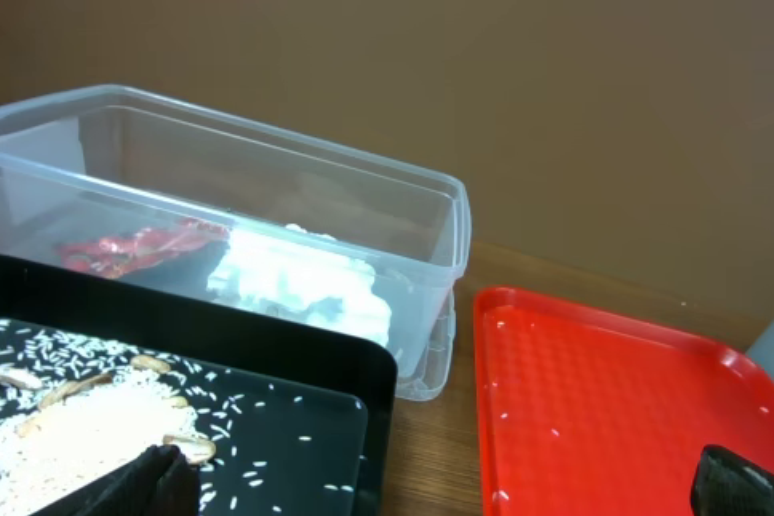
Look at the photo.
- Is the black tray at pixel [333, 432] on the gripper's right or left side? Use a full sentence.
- The side of the gripper that the black tray at pixel [333, 432] is on is the left.
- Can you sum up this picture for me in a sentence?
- Two trays and a clear plastic bin sit on a wooden surface against a brown wall, with white grains scattered about.
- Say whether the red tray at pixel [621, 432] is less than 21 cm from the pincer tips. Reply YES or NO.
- NO
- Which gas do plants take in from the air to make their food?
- Carbon dioxide
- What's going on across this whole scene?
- A black tray holding a pile of white, rice-like grains and some tan, shell-like pieces sits at the lower left, in front of a clear plastic bin with something red and something bright white inside. To the right is a red tray with only a few stray grains on it. Dark gripper tips show at the bottom edge of the view.
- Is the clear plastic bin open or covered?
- Open at the top
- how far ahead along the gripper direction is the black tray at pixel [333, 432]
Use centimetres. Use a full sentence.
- Along the tool axis, the black tray at pixel [333, 432] sits beyond the tool tip by 17.4 cm.
